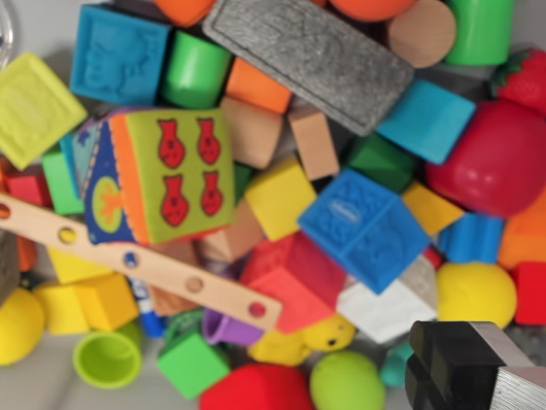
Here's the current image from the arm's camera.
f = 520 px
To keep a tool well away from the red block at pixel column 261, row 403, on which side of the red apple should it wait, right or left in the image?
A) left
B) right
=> B)
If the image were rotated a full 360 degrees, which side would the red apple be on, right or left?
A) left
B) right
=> B)
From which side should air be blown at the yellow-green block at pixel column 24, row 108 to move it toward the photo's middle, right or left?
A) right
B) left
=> B)
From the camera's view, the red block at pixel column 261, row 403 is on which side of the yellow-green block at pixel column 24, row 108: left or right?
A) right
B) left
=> A)
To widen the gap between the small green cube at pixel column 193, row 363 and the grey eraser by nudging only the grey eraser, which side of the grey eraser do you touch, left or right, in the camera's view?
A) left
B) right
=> A)
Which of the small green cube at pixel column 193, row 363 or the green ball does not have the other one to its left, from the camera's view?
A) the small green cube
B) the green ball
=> A)
